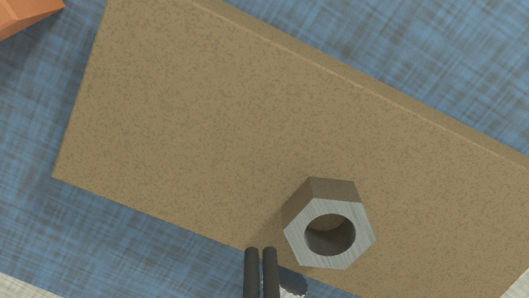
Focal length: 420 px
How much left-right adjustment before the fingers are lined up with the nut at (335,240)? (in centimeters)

Right by 3.1 centimeters

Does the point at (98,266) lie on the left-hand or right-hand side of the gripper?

Left

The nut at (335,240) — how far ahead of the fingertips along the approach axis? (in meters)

0.035 meters

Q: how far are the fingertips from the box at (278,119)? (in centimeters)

5.6 centimeters

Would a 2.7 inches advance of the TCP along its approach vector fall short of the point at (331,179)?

No

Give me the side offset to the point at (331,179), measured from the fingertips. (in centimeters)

Right by 3.0 centimeters

